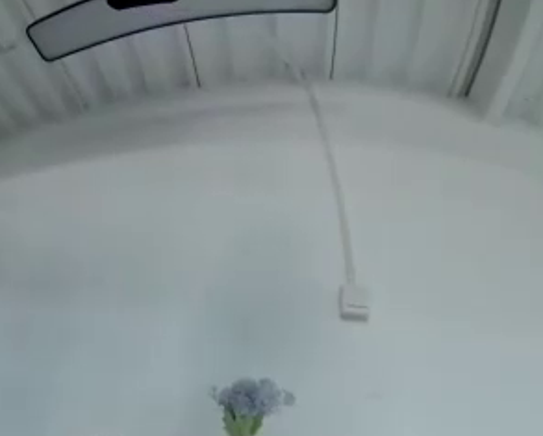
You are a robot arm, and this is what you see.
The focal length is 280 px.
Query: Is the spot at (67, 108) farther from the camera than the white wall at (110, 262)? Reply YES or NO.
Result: YES
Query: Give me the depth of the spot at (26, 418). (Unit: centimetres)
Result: 51.0
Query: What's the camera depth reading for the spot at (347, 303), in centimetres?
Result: 87.9
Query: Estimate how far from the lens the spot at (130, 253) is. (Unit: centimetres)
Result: 94.4
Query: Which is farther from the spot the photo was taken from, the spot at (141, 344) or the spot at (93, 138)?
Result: spot at (93, 138)
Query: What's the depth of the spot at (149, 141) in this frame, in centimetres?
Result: 134.5
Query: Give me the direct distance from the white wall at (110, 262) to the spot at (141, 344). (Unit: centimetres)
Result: 35.7
